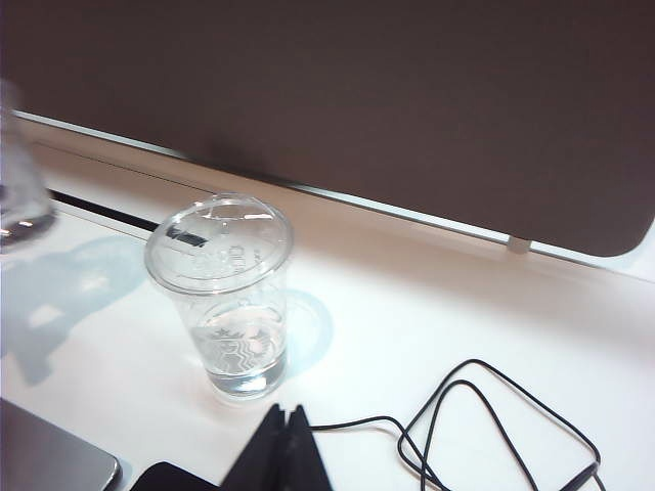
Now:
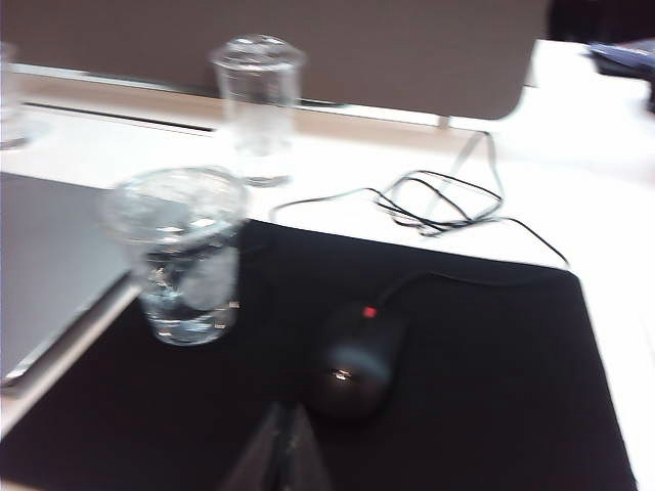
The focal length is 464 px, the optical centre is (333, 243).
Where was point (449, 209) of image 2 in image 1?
[513, 470]
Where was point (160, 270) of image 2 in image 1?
out of view
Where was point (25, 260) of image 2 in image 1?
out of view
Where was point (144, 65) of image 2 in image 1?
[140, 126]
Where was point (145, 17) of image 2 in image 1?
[134, 74]
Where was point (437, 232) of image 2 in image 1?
out of view
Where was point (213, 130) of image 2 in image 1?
[205, 241]
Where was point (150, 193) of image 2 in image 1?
out of view
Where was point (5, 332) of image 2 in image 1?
out of view
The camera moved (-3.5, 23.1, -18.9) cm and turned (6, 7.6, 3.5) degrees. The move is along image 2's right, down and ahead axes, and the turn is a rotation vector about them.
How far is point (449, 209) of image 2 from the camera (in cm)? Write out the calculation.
In image 1: (513, 470)
Lens distortion: small
Without the rotation = (513, 470) rotated by (-6, -7.6, -3.5) degrees = (468, 512)
Parallax in y = 512 - 209 = 303 px
Pixels from centre = 512 - 243 = 269 px
Depth = (focal length × move down - pixels from centre × move ahead) / parallax = (464 × 23.1 - 269 × (-18.9)) / 303 = (10718.4 - (-5084.1)) / 303 = 15802.5 / 303 = 52.2 cm
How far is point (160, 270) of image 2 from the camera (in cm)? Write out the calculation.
In image 1: out of view, so can't triangulate
Depth by eye ≈ 29.0 cm
